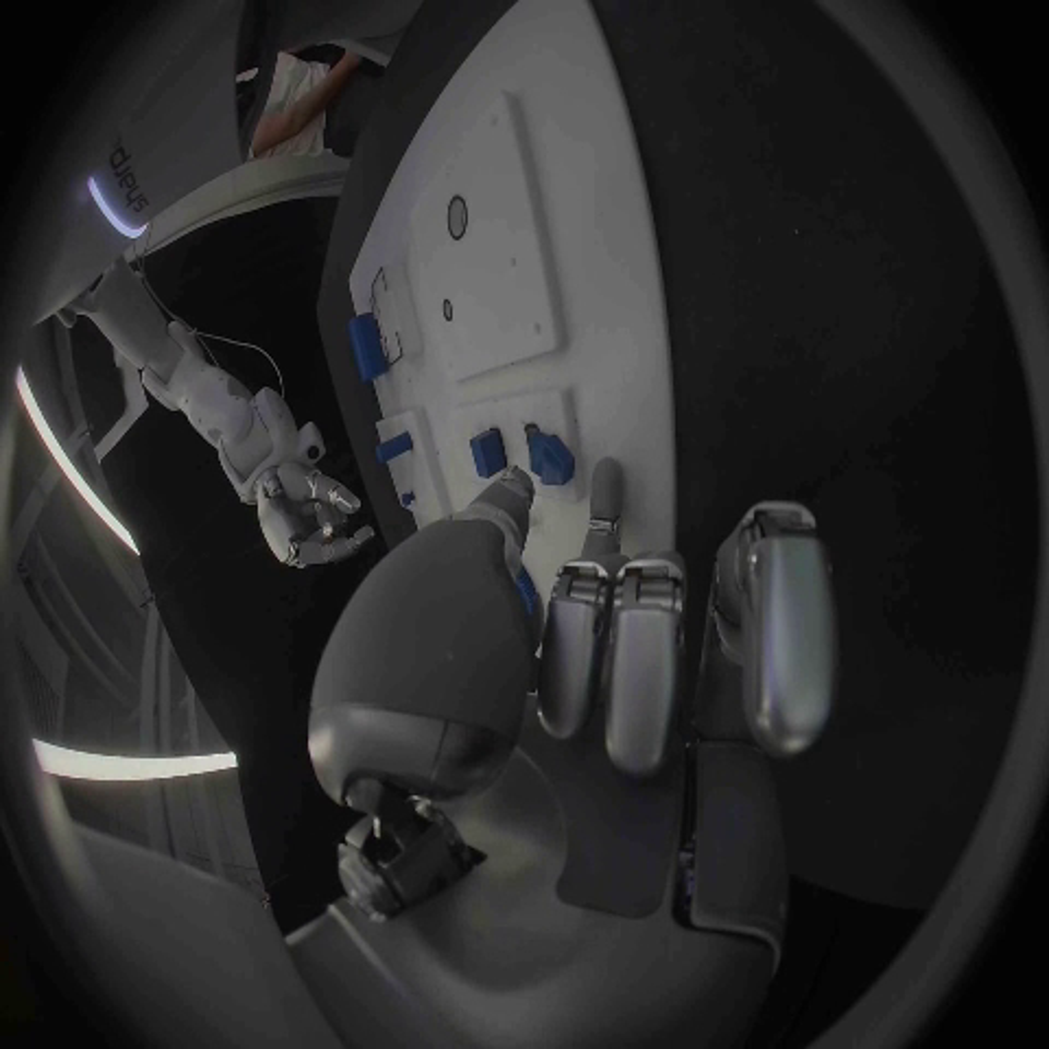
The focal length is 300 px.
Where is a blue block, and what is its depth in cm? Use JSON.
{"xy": [366, 339], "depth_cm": 26.4}
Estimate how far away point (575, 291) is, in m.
0.120
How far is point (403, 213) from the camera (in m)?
0.179
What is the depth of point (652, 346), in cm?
10.8
